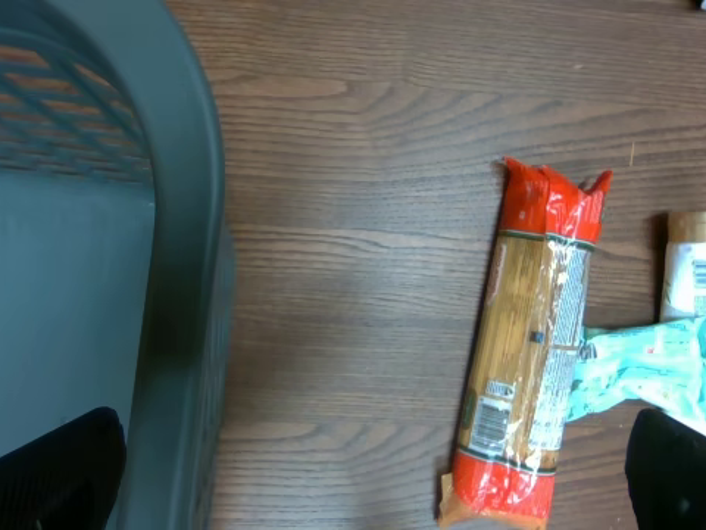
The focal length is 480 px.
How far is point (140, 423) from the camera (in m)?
0.133
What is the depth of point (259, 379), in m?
0.394
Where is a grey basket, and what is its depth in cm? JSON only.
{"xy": [53, 96], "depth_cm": 19.5}
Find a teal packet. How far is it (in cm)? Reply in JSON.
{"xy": [642, 362], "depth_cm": 38.8}
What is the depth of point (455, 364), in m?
0.407
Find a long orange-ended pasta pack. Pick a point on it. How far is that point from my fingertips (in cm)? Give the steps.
Where the fingertips would meet: at (363, 435), depth ≈ 9.5 cm
Long orange-ended pasta pack: at (499, 483), depth ≈ 37.6 cm
Ahead = object depth − fingertip depth = 37.6 − 9.5 = 28.1 cm
Right of the fingertips ≈ 10.5 cm
Down from the fingertips ≈ 13.8 cm
Straight-line distance = √(ahead² + right² + down²) = √(28.1² + 10.5² + 13.8²) = 33.0 cm
